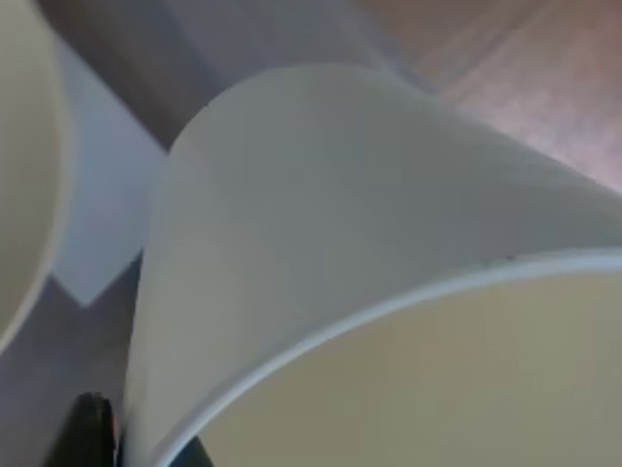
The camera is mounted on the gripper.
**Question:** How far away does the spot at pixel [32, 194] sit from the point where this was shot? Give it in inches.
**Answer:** 10.1 inches

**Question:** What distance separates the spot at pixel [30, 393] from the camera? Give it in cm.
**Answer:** 31.9 centimeters

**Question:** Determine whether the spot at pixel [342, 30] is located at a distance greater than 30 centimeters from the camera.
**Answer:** Yes

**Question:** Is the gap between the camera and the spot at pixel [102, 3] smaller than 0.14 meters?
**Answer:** No

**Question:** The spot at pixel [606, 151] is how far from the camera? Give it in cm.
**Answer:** 44.2 centimeters

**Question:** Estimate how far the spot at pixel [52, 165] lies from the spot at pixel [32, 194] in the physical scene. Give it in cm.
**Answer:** 1.3 centimeters

